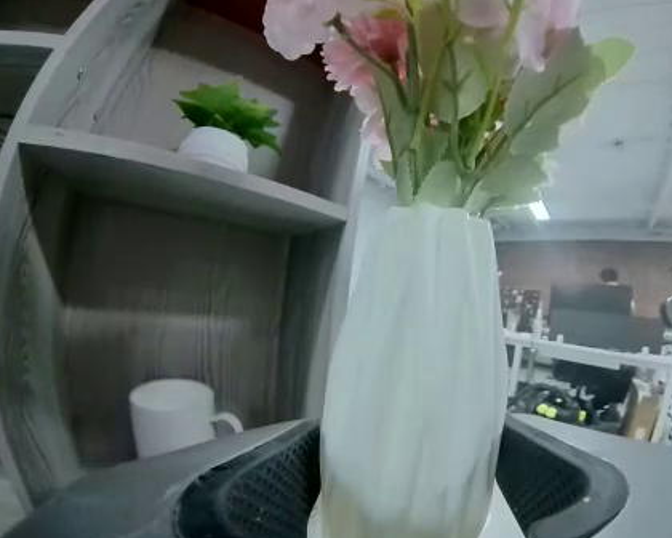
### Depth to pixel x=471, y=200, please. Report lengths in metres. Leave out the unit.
0.077

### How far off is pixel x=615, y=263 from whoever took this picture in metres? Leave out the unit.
2.069

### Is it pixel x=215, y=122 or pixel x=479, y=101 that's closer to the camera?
pixel x=479, y=101

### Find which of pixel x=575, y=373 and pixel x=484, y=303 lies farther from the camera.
pixel x=575, y=373

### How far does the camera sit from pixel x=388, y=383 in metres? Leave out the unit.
0.060

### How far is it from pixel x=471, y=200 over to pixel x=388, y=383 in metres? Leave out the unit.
0.068

